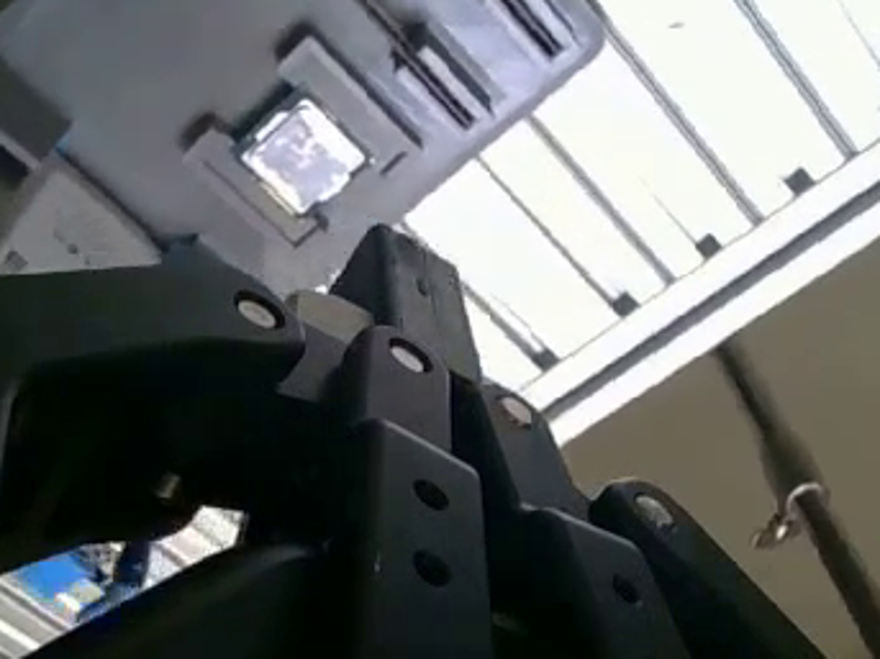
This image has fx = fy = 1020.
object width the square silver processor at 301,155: 3.6 cm
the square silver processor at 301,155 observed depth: 35.4 cm
